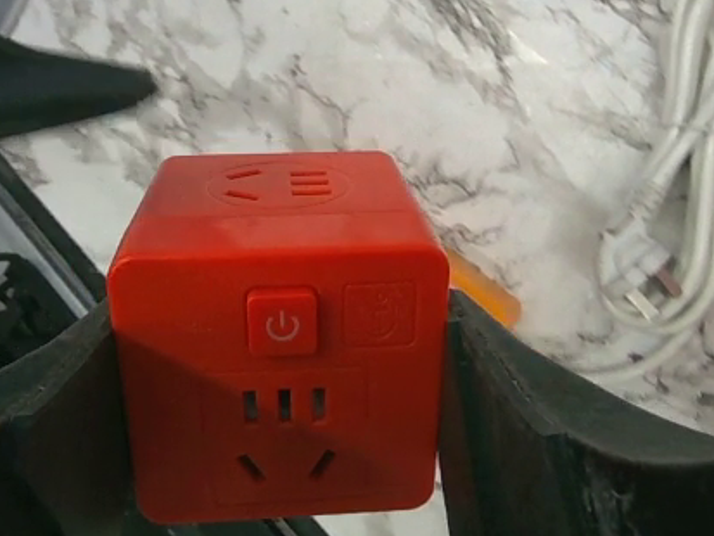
How far does the surface at (341,130) lie from the point of view of this shot? Roughly is fine. About 42 centimeters.
how far away is the surface at (203,301) from the camera in this shot
Roughly is fine. Close to 11 centimeters.
Which of the surface at (621,293) and the surface at (73,412) is at the greater distance from the camera? My answer is the surface at (621,293).
Find which of the surface at (377,322) and the surface at (280,149) lies farther from the camera. It would be the surface at (280,149).
how far between the surface at (161,436) and the surface at (377,322)
Roughly is fine. approx 4 centimeters
At what distance from the camera does the surface at (161,436) appear? Roughly is fine. Close to 12 centimeters.
What distance is there between the surface at (341,130) and the surface at (73,412)? Roughly is fine. approx 34 centimeters
What is the direct line distance between the surface at (621,293) and the surface at (203,301)? Roughly is fine. It's about 25 centimeters.
